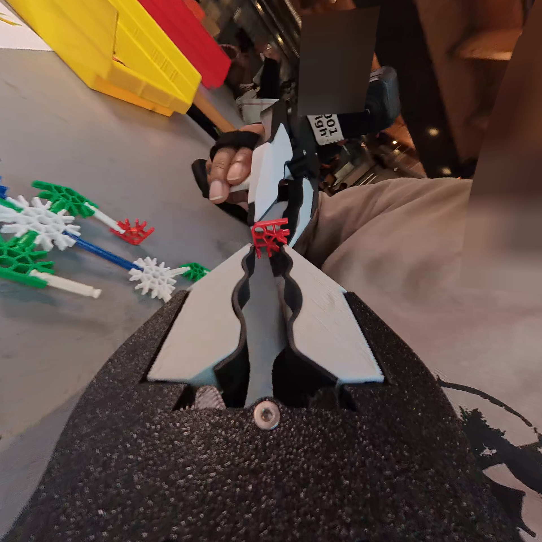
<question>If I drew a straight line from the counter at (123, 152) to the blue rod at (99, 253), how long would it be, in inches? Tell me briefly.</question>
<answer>It comes to 7.5 inches.</answer>
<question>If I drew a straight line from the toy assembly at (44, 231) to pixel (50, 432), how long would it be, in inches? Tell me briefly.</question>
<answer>It comes to 4.4 inches.</answer>
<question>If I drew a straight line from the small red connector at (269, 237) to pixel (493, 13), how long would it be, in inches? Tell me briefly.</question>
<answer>It comes to 186.3 inches.</answer>
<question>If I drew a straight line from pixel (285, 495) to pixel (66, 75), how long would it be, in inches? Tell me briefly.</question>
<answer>It comes to 18.5 inches.</answer>
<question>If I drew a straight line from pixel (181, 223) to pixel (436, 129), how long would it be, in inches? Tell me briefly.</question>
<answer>It comes to 204.1 inches.</answer>
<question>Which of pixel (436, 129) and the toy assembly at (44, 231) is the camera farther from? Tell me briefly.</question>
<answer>I think pixel (436, 129).</answer>
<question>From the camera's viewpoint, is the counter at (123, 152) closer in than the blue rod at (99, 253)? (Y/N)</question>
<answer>N.</answer>
